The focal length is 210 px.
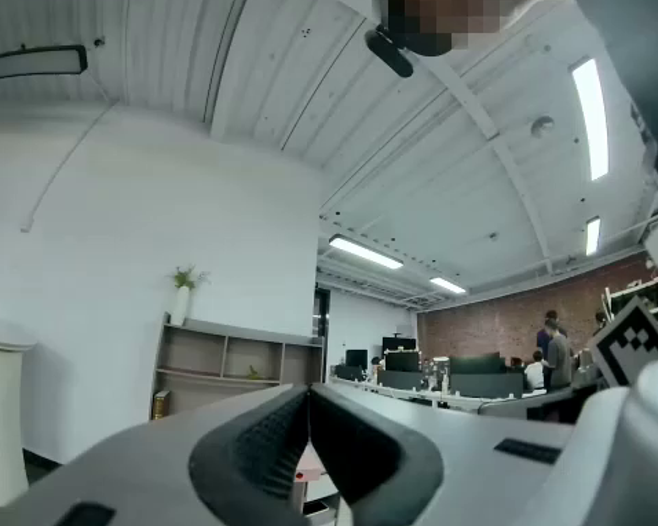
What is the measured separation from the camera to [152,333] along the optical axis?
804 millimetres

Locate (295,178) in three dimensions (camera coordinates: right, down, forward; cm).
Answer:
(-28.5, -75.0, 175.2)

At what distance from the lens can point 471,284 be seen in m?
4.555

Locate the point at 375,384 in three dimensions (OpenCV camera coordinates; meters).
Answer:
(0.778, 1.936, 2.994)

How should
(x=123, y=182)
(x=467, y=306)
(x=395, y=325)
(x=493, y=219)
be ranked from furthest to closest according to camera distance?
(x=395, y=325) → (x=467, y=306) → (x=493, y=219) → (x=123, y=182)

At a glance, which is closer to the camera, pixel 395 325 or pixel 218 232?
pixel 218 232

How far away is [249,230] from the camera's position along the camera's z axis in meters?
1.334

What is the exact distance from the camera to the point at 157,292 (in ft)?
2.914

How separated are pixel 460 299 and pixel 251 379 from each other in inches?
213.39

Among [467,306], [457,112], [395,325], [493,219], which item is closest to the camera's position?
[457,112]

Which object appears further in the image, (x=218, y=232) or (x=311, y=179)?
(x=311, y=179)

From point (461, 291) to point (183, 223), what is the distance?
470.4cm

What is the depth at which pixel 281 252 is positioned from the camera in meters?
1.418

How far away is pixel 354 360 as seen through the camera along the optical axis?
3773mm

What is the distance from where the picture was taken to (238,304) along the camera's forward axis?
1128 mm

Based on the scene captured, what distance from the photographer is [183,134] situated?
1278mm

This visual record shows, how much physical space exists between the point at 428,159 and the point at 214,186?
1.923 m

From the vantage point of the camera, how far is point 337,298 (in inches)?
193.49

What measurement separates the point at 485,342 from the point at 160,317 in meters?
5.744

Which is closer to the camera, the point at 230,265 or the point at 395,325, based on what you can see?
the point at 230,265

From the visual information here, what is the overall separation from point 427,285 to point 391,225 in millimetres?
2610

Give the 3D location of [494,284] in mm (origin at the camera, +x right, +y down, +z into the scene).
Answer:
(3840, 422, 4183)

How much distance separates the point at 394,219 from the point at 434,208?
53.2 cm
